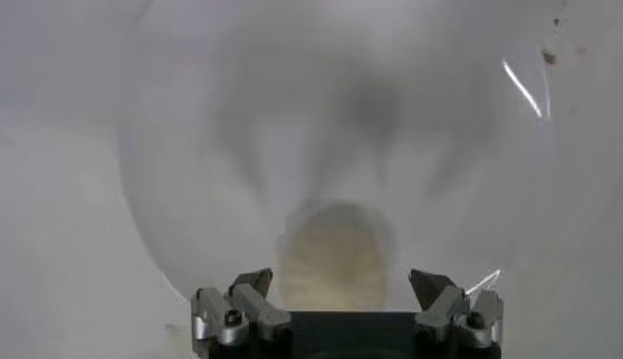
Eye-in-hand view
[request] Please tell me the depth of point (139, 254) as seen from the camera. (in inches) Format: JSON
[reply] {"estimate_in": 10.8}
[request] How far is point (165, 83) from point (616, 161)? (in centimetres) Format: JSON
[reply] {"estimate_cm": 37.5}
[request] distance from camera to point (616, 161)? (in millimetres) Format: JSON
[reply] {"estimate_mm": 311}
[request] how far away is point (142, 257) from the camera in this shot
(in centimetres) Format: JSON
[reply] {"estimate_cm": 27.5}
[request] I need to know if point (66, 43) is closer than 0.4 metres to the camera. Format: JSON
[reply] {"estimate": true}
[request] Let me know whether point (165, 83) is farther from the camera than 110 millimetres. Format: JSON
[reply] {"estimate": true}
